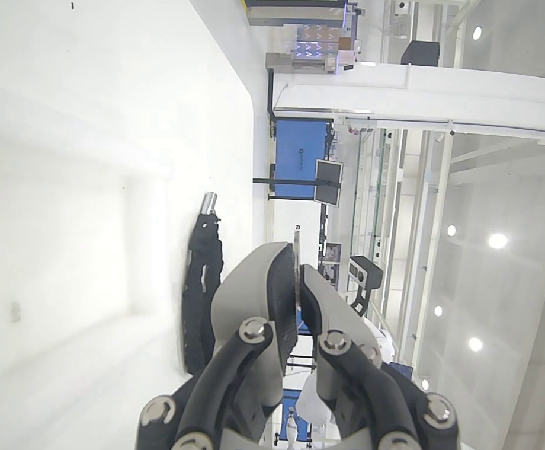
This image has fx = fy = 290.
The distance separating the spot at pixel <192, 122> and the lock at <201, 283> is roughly 0.24 metres.
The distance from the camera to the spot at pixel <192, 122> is 0.44 metres.
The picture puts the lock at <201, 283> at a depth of 0.43 metres.
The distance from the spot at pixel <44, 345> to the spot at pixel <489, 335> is 5.70 metres.
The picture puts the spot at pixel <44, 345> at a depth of 0.17 metres.
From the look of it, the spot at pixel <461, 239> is 4.90 metres from the camera.
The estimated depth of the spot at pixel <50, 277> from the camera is 0.18 metres.
